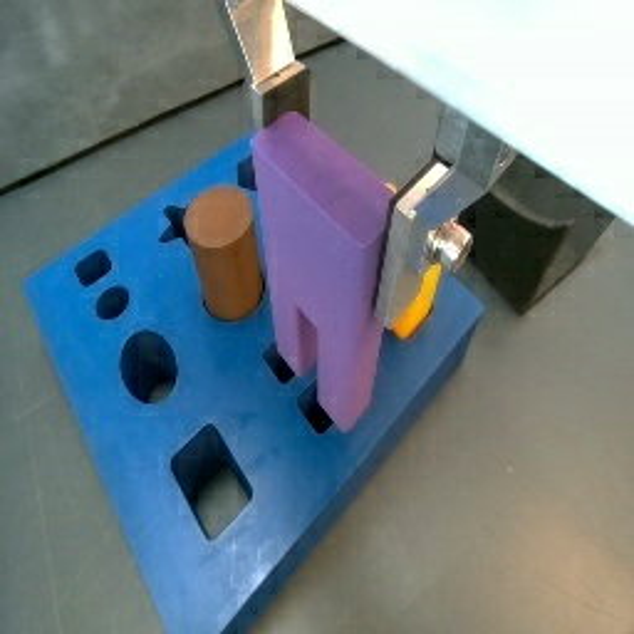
**Question:** Of the surface at <63, 26> and the surface at <362, 182>, which one is farther from the camera?
**Answer:** surface at <63, 26>

**Question:** The surface at <489, 110> or the brown cylinder, farther from camera? Don't guess: give 'none' if it isn't shown.
**Answer:** brown cylinder

**Question:** Between the surface at <399, 38> and the surface at <30, 479>, what's the distance in cm? Leave out the unit.
**Answer:** 30.2

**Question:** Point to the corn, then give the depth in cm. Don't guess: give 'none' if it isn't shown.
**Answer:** none

